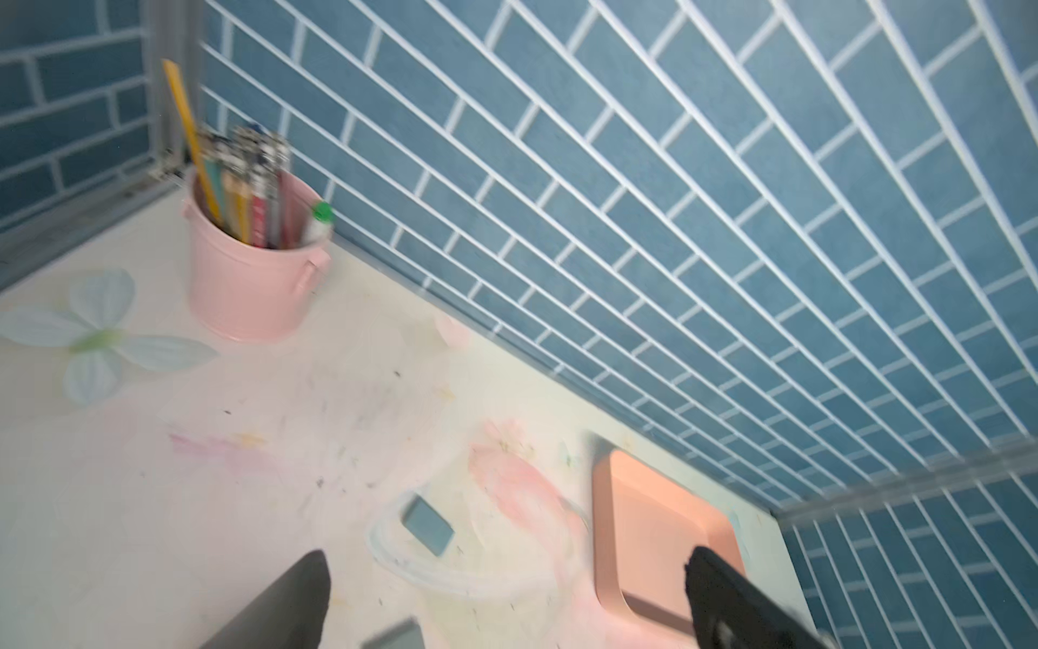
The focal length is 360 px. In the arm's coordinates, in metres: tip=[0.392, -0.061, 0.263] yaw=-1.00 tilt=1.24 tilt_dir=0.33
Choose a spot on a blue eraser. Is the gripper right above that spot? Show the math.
Blue eraser: at (423, 521)
Going straight down, the gripper lands at: (296, 629)
Offset right in the picture ≈ 0.084 m
Offset up in the picture ≈ 0.081 m
Picture right, in the arm's axes = (cos(yaw), sin(yaw)) = (cos(-1.00), sin(-1.00)) = (0.540, -0.841)
Picture up, in the arm's axes = (-sin(yaw), cos(yaw)) = (0.841, 0.540)
Move = offset right * picture right + offset up * picture up = 0.084 * (0.540, -0.841) + 0.081 * (0.841, 0.540) = (0.113, -0.027) m
New position = tip + move = (0.392, -0.061) + (0.113, -0.027) = (0.505, -0.088) m
Distance to move = sqrt(0.113^2 + (-0.027)^2) = 0.116 m
Lined up (within 0.02 m)? 0.116 >= 0.02, so no
